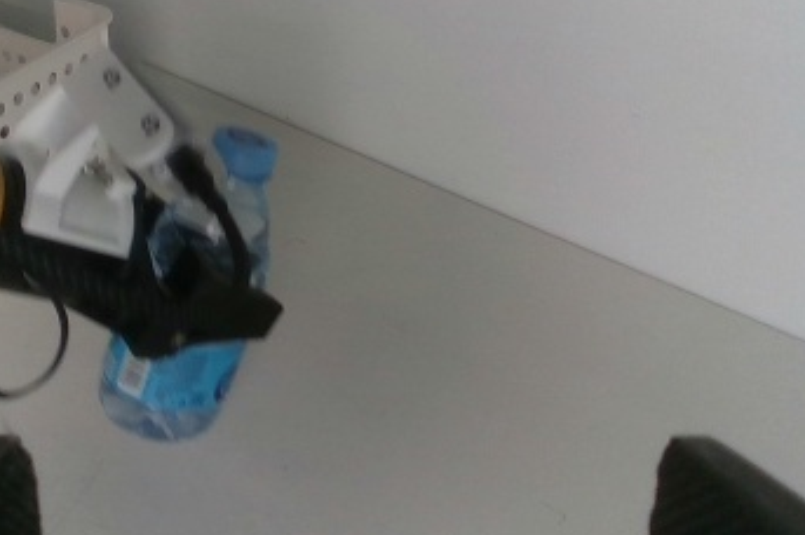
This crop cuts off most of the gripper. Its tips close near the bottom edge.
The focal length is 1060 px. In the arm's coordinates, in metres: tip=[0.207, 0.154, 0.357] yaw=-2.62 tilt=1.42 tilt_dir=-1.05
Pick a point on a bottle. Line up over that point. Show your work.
Bottle: at (163, 395)
Spot straight below the gripper: below the image
Offset right in the image ≈ -0.073 m
Offset up in the image ≈ 0.310 m
Image right, in the arm's axes = (cos(yaw), sin(yaw)) = (cos(-2.62), sin(-2.62)) = (-0.867, -0.498)
Image up, in the arm's axes = (-sin(yaw), cos(yaw)) = (0.498, -0.867)
Move = offset right × image right + offset up × image up = -0.073 × (-0.867, -0.498) + 0.310 × (0.498, -0.867) = (0.218, -0.232) m
New position = tip + move = (0.207, 0.154) + (0.218, -0.232) = (0.425, -0.078) m
Length of the move = √(0.218² + (-0.232)²) = 0.318 m
Lined up before moving (within 0.02 m)? 0.318 ≥ 0.02, so no
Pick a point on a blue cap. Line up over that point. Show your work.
Blue cap: at (247, 151)
Spot straight below the gripper: below the image
Offset right in the image ≈ -0.030 m
Offset up in the image ≈ 0.354 m
Image right, in the arm's axes = (cos(yaw), sin(yaw)) = (cos(-2.62), sin(-2.62)) = (-0.867, -0.498)
Image up, in the arm's axes = (-sin(yaw), cos(yaw)) = (0.498, -0.867)
Move = offset right × image right + offset up × image up = -0.030 × (-0.867, -0.498) + 0.354 × (0.498, -0.867) = (0.202, -0.292) m
New position = tip + move = (0.207, 0.154) + (0.202, -0.292) = (0.409, -0.138) m
Length of the move = √(0.202² + (-0.292)²) = 0.355 m
Lined up before moving (within 0.02 m)? 0.355 ≥ 0.02, so no
